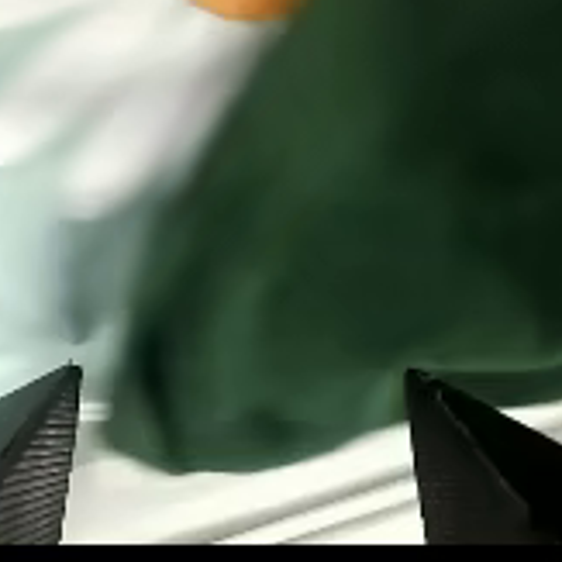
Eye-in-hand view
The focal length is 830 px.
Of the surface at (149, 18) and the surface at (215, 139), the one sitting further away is the surface at (215, 139).
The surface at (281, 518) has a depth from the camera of 268 mm.
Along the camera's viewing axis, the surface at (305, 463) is 253 mm out.
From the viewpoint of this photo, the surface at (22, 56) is 129 mm away.
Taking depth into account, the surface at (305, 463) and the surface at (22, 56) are 161 mm apart.
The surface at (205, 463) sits 226 mm from the camera.
